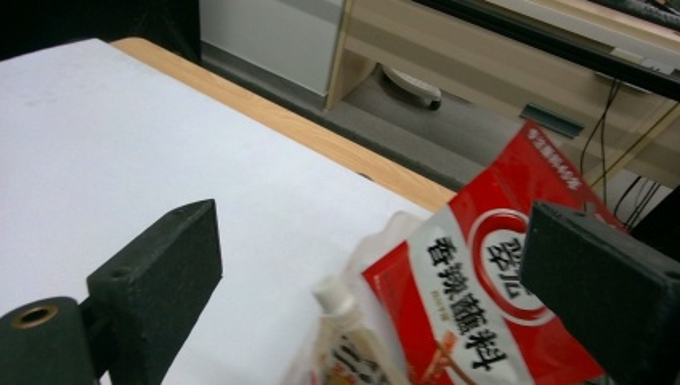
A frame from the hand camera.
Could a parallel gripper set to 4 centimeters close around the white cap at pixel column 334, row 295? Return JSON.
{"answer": true}

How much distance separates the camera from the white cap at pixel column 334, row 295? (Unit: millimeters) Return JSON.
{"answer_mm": 178}

